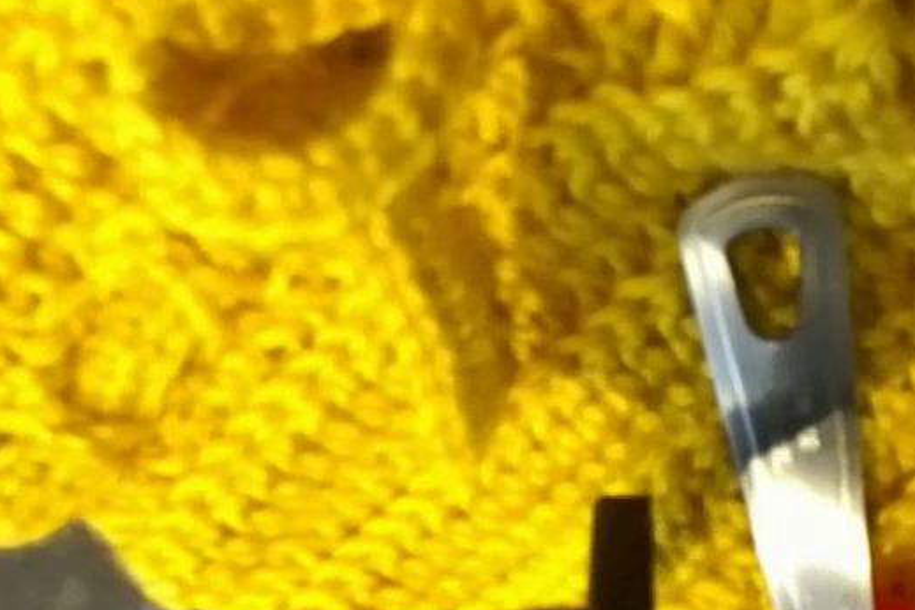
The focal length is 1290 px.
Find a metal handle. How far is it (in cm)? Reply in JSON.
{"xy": [781, 378], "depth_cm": 16.3}
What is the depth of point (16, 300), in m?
0.165
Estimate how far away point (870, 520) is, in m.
0.177
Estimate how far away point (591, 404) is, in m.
0.175
